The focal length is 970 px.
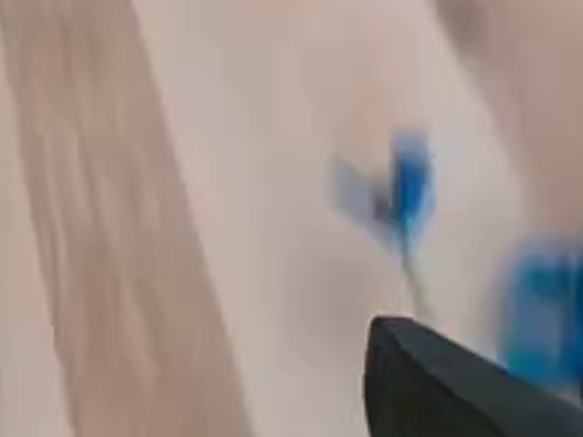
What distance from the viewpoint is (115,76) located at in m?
0.312

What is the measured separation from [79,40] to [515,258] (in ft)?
0.512

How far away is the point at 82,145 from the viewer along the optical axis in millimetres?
300

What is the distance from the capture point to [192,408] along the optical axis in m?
0.256

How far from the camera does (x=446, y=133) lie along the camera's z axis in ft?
0.956

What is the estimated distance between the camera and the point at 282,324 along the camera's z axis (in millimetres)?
266

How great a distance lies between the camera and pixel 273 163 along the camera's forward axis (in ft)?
0.955

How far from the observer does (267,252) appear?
0.277 metres

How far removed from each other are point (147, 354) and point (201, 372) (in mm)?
16

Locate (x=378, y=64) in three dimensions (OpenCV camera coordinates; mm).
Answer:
(25, -47, 305)

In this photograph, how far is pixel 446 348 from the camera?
10.0 centimetres

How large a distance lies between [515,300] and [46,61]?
0.166 meters

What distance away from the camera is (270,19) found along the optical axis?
0.318 meters

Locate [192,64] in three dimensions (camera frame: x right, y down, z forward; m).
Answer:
(-0.033, -0.050, 0.312)

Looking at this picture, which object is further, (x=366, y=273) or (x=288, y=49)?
(x=288, y=49)

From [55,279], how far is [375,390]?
18.6 cm

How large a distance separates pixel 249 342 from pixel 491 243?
7.0 centimetres

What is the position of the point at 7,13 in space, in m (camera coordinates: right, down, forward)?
(-0.101, -0.073, 0.331)

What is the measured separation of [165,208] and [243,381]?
2.32 inches
